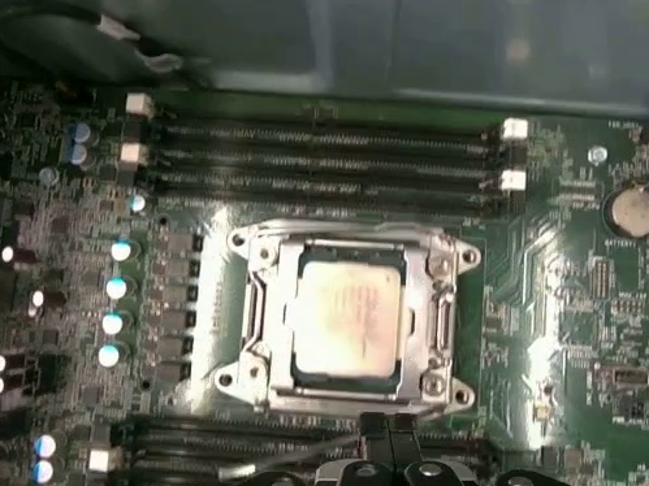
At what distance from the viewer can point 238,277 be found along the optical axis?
21.1 cm

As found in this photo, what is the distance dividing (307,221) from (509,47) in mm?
99

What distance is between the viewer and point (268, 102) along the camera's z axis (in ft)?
0.714

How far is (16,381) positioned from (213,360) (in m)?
0.076

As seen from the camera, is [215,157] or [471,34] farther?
[215,157]

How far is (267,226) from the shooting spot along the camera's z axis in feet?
0.690

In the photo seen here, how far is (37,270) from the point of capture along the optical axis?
216mm

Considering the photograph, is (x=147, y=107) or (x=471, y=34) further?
(x=147, y=107)

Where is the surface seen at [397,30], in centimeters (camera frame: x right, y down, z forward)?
(2.3, -6.8, 16.3)

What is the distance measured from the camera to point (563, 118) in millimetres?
211

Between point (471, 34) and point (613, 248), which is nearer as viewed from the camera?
point (471, 34)

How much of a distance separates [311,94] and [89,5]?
8.6 centimetres

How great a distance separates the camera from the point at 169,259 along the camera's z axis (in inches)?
8.30

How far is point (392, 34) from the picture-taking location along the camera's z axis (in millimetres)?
165

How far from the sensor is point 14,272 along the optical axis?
215mm

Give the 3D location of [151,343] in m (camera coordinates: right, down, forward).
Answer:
(-0.069, 0.040, 0.210)

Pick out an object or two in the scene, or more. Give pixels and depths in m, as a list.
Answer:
- silver cpu cover [445,311]: 0.200 m

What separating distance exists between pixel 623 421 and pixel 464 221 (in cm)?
10.2
